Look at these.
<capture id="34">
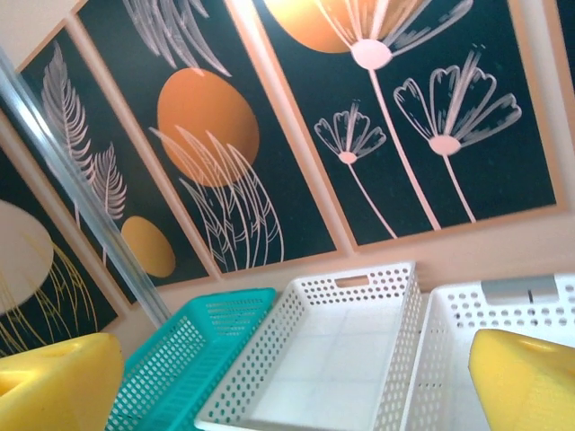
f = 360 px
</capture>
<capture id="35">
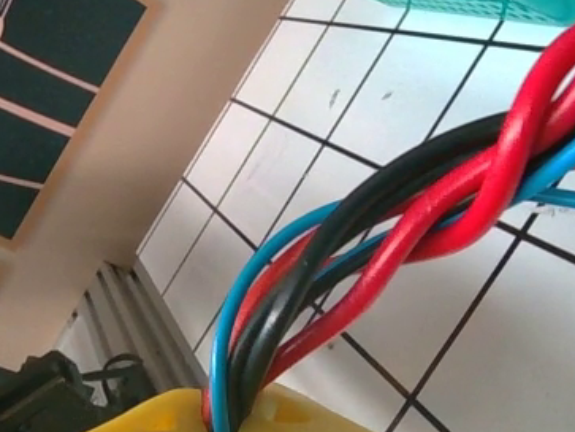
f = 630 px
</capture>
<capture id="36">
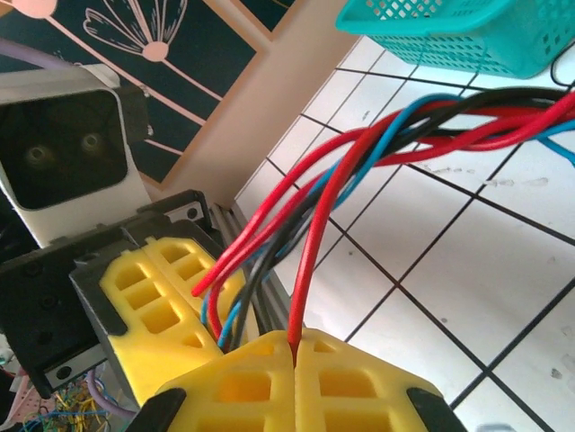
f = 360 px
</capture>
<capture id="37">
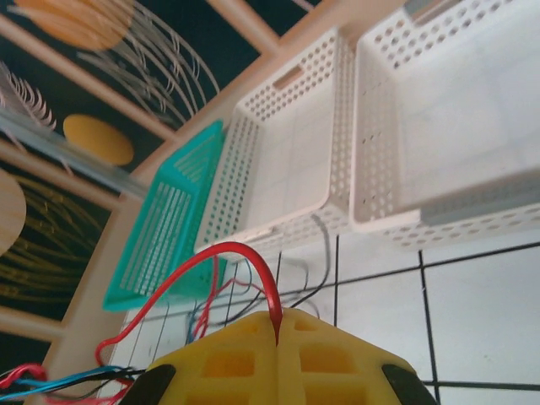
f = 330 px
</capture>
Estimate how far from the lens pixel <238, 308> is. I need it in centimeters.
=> 49.1 centimeters.
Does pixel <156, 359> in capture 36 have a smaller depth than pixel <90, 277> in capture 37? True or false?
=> True.
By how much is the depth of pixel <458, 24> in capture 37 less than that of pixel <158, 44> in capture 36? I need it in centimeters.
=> 19.8 centimeters.
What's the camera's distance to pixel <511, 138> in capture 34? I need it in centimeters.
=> 48.5 centimeters.
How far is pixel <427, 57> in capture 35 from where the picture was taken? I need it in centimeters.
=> 44.6 centimeters.
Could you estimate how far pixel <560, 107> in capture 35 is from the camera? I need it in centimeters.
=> 8.0 centimeters.
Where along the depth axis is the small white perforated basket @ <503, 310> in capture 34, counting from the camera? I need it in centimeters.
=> 45.9 centimeters.
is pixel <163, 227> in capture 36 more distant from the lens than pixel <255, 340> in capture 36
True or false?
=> True.
